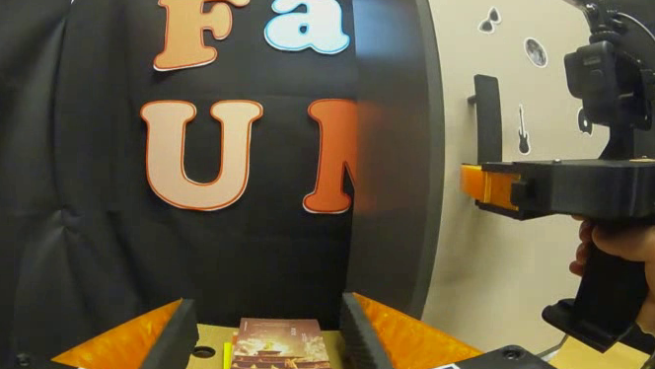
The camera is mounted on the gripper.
depth check: pixel (111, 156) vs pixel (453, 170), which is farther pixel (111, 156)
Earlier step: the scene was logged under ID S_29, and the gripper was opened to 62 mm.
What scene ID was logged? The scene was logged under ID S_29.
Now determine: the handle @ (486, 120) or pixel (79, 235), which is farther from the camera? pixel (79, 235)
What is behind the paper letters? The letters are on a dark, wrinkled cloth-like backdrop.
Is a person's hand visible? Yes, at the right edge.
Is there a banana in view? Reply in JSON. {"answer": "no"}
